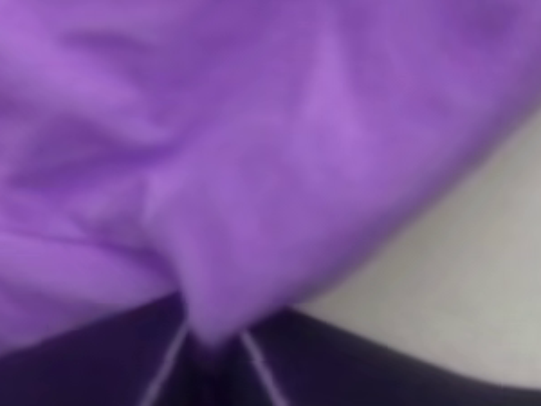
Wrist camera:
Q1. What distance is the spot at <177, 44> from the camera at? Give it in millimetres.
A1. Looks like 113mm.

Q2. What is the distance between the spot at <229, 174> and the spot at <177, 44>, measured point to point? Give it in millimetres.
A2. About 27mm apart.

Q3. In this picture, how far from the camera is the spot at <105, 165>? Give it in millimetres.
A3. 123mm.

Q4. Which of these two is further from the camera: the spot at <365, 154>, the spot at <26, 278>?
A4. I'd go with the spot at <26, 278>.

Q5. i need the depth for the spot at <229, 174>
Give it in millimetres.
A5. Its depth is about 112mm.

